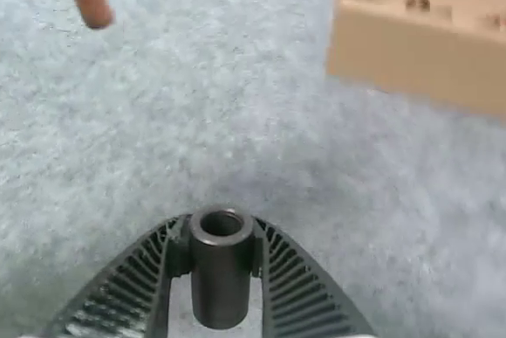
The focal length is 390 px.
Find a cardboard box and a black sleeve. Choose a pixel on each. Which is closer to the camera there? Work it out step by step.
Cardboard box: at (409, 62), depth ≈ 29.3 cm
Black sleeve: at (220, 264), depth ≈ 11.8 cm
Depths: 11.8 < 29.3
Closer to the camera: black sleeve
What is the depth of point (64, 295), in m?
0.236
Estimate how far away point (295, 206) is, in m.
0.265
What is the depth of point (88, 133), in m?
0.306
